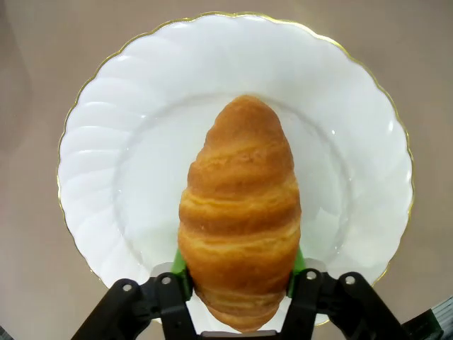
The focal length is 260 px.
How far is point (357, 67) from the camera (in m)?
0.102
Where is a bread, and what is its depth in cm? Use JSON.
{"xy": [239, 231], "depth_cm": 10.7}
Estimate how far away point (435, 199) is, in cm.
13.6
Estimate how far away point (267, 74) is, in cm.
11.2
